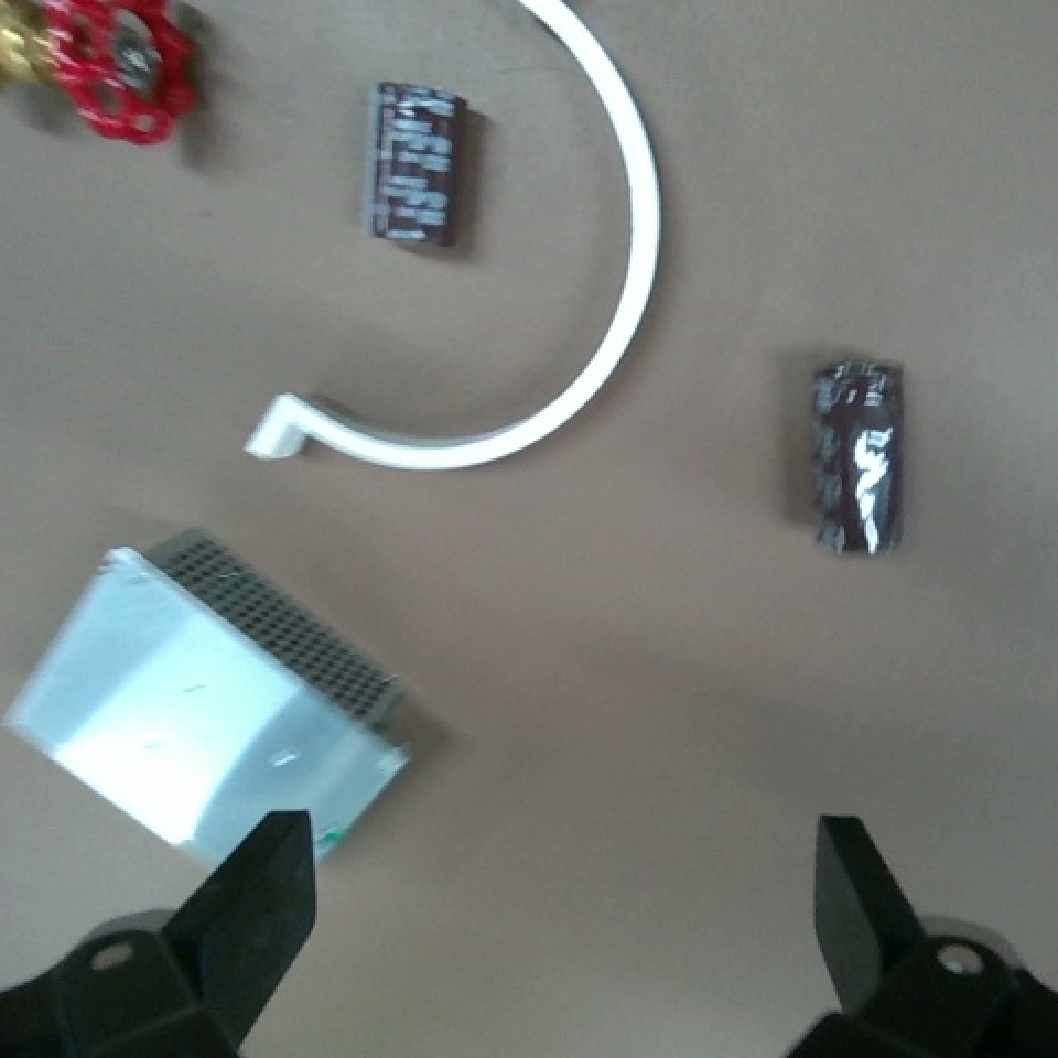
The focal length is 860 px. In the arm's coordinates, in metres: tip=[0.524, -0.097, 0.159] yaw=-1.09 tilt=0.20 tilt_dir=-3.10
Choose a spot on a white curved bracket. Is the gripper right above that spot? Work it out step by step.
White curved bracket: at (294, 417)
Going straight down, the gripper lands at: (629, 580)
Offset right in the image ≈ -0.114 m
Offset up in the image ≈ 0.067 m
Image right, in the arm's axes = (cos(yaw), sin(yaw)) = (cos(-1.09), sin(-1.09)) = (0.462, -0.887)
Image up, in the arm's axes = (-sin(yaw), cos(yaw)) = (0.887, 0.462)
Move = offset right × image right + offset up × image up = -0.114 × (0.462, -0.887) + 0.067 × (0.887, 0.462) = (0.007, 0.132) m
Target = tip + move = (0.524, -0.097) + (0.007, 0.132) = (0.531, 0.035) m
Distance to move = √(0.007² + 0.132²) = 0.132 m
Lined up (within 0.02 m)? 0.132 ≥ 0.02, so no
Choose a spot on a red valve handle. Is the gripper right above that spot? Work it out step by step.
Red valve handle: at (128, 111)
Going straight down, the gripper lands at: (629, 580)
Offset right in the image ≈ -0.148 m
Offset up in the image ≈ 0.164 m
Image right, in the arm's axes = (cos(yaw), sin(yaw)) = (cos(-1.09), sin(-1.09)) = (0.462, -0.887)
Image up, in the arm's axes = (-sin(yaw), cos(yaw)) = (0.887, 0.462)
Move = offset right × image right + offset up × image up = -0.148 × (0.462, -0.887) + 0.164 × (0.887, 0.462) = (0.077, 0.207) m
Target = tip + move = (0.524, -0.097) + (0.077, 0.207) = (0.601, 0.110) m
Distance to move = √(0.077² + 0.207²) = 0.221 m
Lined up (within 0.02 m)? 0.221 ≥ 0.02, so no
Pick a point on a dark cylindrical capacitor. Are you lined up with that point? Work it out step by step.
Dark cylindrical capacitor: at (858, 402)
Going straight down, the gripper lands at: (629, 580)
Offset right in the image ≈ 0.079 m
Offset up in the image ≈ 0.070 m
Image right, in the arm's axes = (cos(yaw), sin(yaw)) = (cos(-1.09), sin(-1.09)) = (0.462, -0.887)
Image up, in the arm's axes = (-sin(yaw), cos(yaw)) = (0.887, 0.462)
Move = offset right × image right + offset up × image up = 0.079 × (0.462, -0.887) + 0.070 × (0.887, 0.462) = (0.099, -0.038) m
Target = tip + move = (0.524, -0.097) + (0.099, -0.038) = (0.623, -0.135) m
Distance to move = √(0.099² + (-0.038)²) = 0.106 m
Lined up (within 0.02 m)? 0.106 ≥ 0.02, so no
